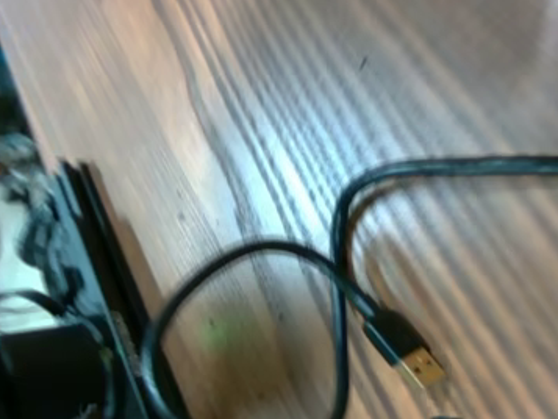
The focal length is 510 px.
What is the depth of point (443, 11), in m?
0.17
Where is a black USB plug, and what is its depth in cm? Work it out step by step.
Location: (393, 335)
Opposite edges: (375, 314), (433, 382)
Size in pixels = √((433 − 375)² + (382 − 314)²) = 89 px
Real size ≈ 3.1 cm
Distance = focal length × real size ÷ size in pixels = 510 × 3.1 ÷ 89 = 17.8 cm
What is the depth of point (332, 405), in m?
0.21
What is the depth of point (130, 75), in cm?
31.7
